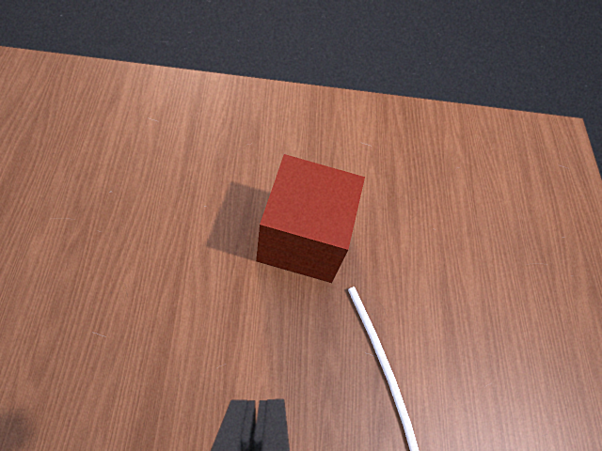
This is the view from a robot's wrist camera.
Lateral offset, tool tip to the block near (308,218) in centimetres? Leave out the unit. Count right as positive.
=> 1.8
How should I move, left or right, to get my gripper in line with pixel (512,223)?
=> right
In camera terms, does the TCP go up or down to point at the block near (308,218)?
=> up
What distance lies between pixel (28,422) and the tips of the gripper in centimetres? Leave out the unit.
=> 21.9
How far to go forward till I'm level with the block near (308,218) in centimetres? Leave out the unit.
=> 17.9
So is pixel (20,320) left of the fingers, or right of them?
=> left
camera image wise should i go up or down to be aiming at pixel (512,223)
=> up
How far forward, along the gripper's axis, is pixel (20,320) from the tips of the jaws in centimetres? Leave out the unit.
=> 17.7
